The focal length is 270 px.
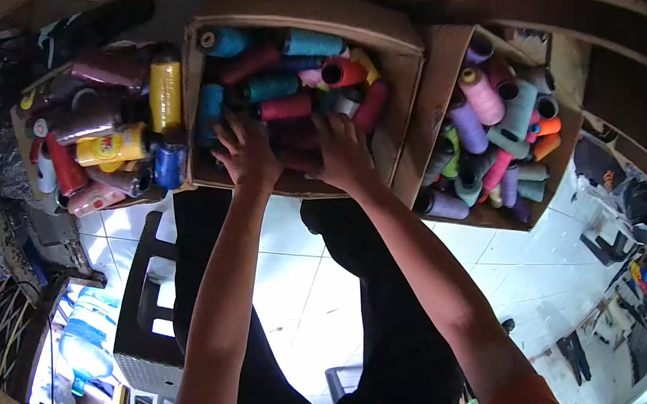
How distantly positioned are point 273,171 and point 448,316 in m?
0.310

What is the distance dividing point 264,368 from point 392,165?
421mm

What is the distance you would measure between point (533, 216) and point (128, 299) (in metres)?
1.049

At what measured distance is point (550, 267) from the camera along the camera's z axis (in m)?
1.712

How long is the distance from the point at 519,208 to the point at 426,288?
19.90 inches

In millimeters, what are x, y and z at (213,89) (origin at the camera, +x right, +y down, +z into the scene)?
(-191, -205, 424)

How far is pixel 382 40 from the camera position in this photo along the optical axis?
0.354m

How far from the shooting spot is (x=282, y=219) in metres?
0.868

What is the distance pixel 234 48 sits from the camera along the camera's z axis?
0.374 m

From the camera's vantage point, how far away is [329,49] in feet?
1.316

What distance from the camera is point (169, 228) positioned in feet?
2.239

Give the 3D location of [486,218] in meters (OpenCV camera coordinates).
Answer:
(0.379, 0.030, 0.549)

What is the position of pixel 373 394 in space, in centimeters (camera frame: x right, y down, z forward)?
(8.8, 31.5, 36.1)

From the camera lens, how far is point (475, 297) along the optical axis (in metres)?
0.241

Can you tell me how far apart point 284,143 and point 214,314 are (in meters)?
0.336

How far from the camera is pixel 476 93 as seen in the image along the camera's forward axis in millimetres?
347

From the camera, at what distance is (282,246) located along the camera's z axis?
0.907m
